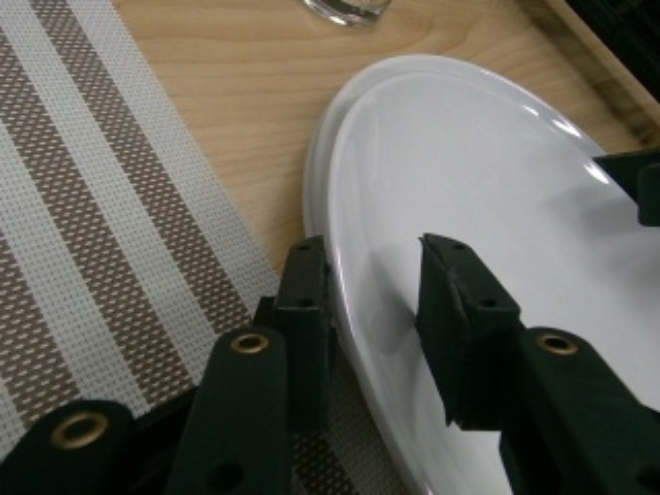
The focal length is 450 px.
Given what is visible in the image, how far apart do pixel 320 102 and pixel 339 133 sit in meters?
0.061

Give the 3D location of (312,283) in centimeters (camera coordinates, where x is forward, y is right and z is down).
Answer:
(8.2, -0.3, 0.7)

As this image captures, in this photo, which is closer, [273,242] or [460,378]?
[460,378]

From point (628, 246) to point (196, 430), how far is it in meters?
0.228

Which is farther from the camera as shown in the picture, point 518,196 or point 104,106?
point 518,196

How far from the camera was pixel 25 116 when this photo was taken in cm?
12.6

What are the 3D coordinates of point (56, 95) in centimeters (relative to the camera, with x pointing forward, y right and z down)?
(13.3, -8.2, -4.5)

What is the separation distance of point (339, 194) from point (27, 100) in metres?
0.095

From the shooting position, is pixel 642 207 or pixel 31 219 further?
pixel 642 207

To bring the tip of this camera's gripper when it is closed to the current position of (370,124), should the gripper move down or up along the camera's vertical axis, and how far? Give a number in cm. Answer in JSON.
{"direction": "up", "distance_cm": 5.1}

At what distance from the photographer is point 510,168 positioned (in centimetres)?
20.7

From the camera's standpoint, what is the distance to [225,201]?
143mm

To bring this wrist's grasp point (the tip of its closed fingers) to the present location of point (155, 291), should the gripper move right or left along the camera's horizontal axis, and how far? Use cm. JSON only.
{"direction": "left", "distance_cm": 5.7}

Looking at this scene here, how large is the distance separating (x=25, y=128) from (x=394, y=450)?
127mm

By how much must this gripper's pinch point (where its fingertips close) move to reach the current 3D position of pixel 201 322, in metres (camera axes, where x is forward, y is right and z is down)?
(0.008, -0.046, 0.013)

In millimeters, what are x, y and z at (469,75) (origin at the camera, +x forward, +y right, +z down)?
(210, 66, -81)

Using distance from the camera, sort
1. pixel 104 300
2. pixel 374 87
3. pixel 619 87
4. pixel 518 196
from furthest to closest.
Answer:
pixel 619 87 > pixel 518 196 > pixel 374 87 > pixel 104 300

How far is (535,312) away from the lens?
0.584ft

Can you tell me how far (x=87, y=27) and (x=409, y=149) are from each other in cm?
12.2

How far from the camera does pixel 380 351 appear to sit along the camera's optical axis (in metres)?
0.102

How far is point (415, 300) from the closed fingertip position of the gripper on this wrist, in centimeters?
2.9

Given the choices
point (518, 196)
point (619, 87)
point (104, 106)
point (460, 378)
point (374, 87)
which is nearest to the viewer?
point (460, 378)

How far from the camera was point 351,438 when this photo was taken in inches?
4.89

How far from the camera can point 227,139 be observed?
15.6 centimetres

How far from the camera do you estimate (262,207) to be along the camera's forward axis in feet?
0.487

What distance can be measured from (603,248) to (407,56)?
0.421ft

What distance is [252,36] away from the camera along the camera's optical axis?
7.44 inches
